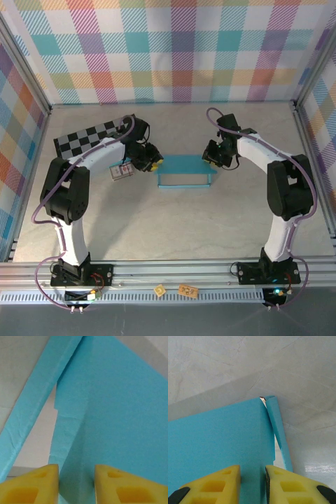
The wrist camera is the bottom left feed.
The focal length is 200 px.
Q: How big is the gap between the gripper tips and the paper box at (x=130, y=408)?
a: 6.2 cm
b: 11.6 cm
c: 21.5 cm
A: a: 6.2 cm
